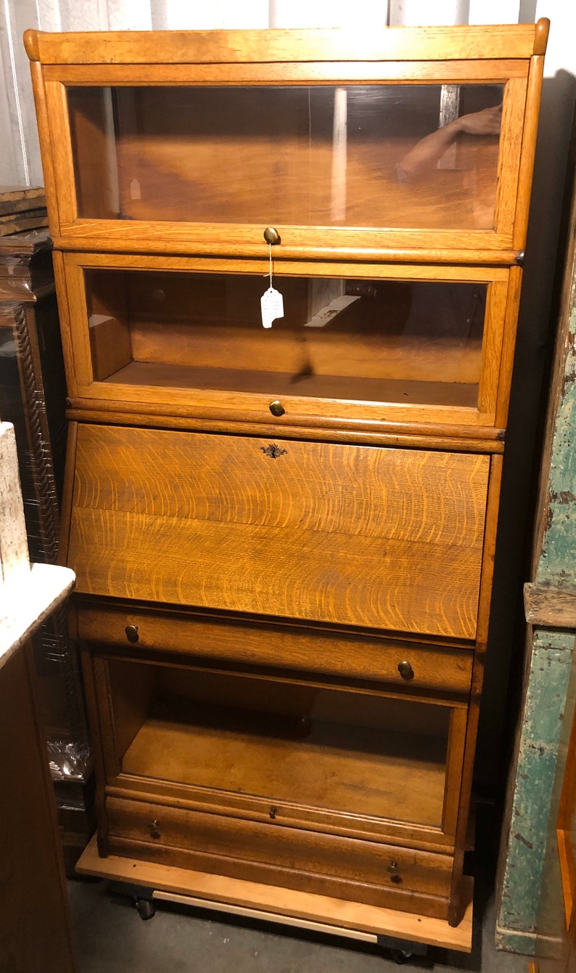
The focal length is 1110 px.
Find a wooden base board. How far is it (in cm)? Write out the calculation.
Pixel: (280, 903)
Edges: (79, 865), (469, 938)
Span in the image = sqrt((469 - 79)**2 + (938 - 865)**2) = 397 px
Real span ~ 85.0 cm
Distance from the camera = focal length * real span / span in the image = 1110 * 85.0 / 397 = 237.7 cm
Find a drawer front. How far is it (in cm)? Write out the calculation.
Pixel: (281, 527)
Edges: (74, 507), (482, 548)
Span in the image = sqrt((482 - 74)**2 + (548 - 507)**2) = 410 px
Real span ~ 78.2 cm
Distance from the camera = focal length * real span / span in the image = 1110 * 78.2 / 410 = 211.7 cm
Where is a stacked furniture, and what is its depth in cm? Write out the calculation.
Pixel: (291, 443)
Edges: (284, 34), (291, 913)
Span in the image = sqrt((291 - 284)**2 + (913 - 34)**2) = 879 px
Real span ~ 168.1 cm
Distance from the camera = focal length * real span / span in the image = 1110 * 168.1 / 879 = 212.3 cm
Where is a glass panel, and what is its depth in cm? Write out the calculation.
Pixel: (289, 155)
Edges: (74, 152), (496, 157)
Span in the image = sqrt((496 - 74)**2 + (157 - 152)**2) = 422 px
Real span ~ 78.0 cm
Distance from the camera = focal length * real span / span in the image = 1110 * 78.0 / 422 = 205.2 cm
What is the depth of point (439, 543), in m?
2.06
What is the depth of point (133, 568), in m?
2.19
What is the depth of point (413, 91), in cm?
192.3
